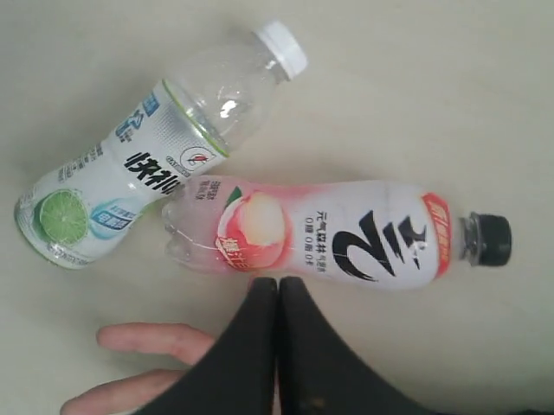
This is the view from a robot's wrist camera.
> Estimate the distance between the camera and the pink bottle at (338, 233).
24.5 cm
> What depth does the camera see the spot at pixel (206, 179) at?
28.6 cm
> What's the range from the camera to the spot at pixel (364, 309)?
29.7 cm
